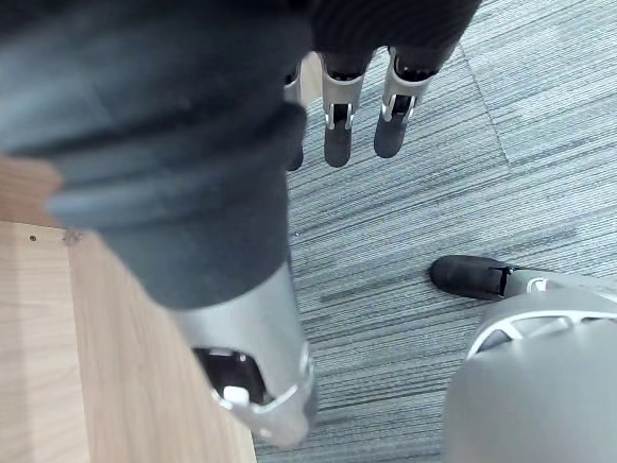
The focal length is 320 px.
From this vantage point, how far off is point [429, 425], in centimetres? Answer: Roughly 53.9 centimetres.
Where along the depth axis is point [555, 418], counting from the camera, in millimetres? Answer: 99 millimetres from the camera.
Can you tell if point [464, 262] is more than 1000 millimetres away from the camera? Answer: nope
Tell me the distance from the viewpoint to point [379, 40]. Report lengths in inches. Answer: Estimated at 3.1 inches.
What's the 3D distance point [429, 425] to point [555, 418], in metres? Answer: 0.529 metres or so.
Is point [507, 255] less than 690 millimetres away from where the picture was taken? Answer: yep
